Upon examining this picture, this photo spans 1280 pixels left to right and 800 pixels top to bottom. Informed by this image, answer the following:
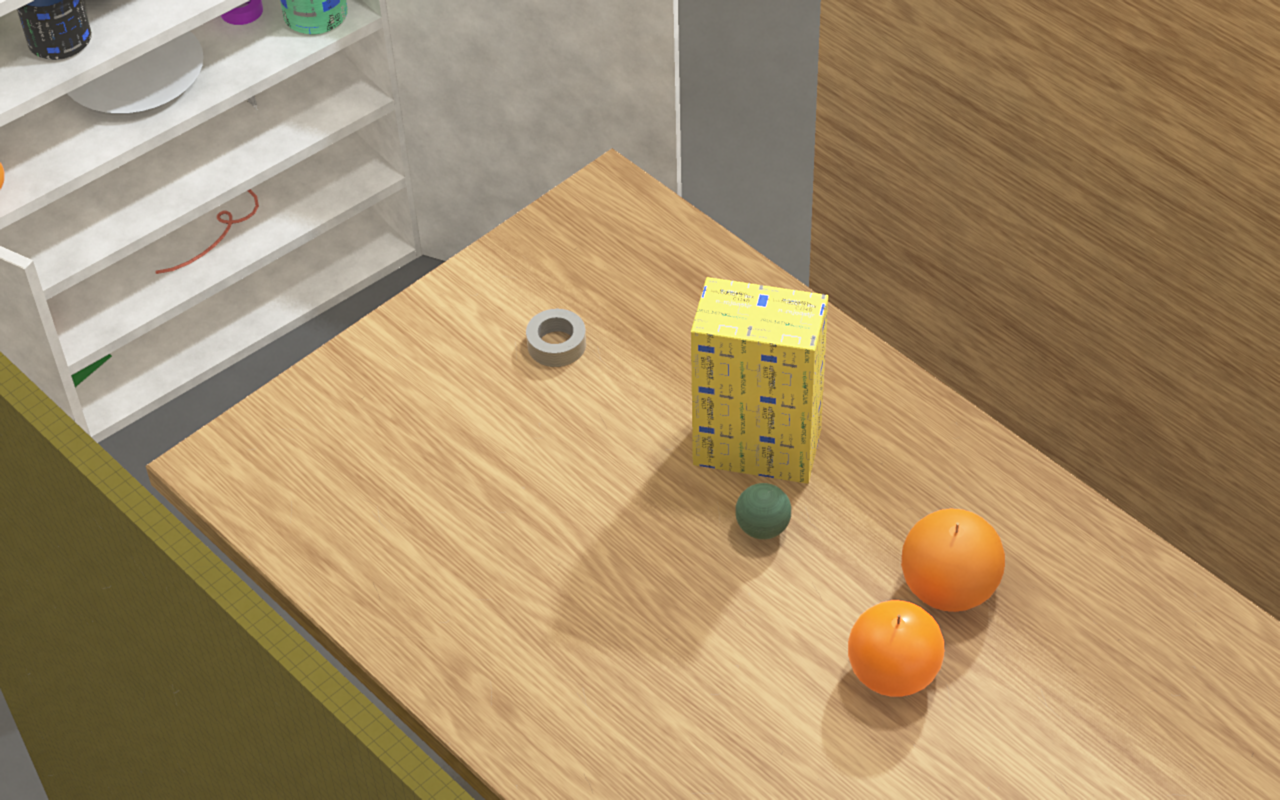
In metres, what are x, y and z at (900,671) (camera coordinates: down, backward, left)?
(0.207, -1.765, -0.199)

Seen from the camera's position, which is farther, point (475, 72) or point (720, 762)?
point (475, 72)

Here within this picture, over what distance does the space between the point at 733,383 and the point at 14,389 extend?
2.096ft

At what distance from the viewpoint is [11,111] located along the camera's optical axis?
2772mm

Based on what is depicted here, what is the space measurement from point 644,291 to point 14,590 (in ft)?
2.106

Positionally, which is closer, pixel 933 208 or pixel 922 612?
pixel 922 612

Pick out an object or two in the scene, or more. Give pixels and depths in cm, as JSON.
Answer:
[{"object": "box", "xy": [758, 379], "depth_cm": 186.1}]

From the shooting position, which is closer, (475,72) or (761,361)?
(761,361)

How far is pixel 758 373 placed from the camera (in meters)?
1.856

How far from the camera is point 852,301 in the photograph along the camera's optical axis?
2.637 m

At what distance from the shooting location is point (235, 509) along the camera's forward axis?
1949 millimetres

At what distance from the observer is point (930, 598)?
71.96 inches

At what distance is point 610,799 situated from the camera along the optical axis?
1.759m

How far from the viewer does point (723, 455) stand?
6.385 ft

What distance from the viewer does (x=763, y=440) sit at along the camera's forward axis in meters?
1.919

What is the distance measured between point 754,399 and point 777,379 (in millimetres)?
35

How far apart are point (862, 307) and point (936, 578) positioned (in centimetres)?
85.1

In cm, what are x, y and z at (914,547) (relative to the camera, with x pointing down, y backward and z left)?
(11.7, -182.8, -21.7)
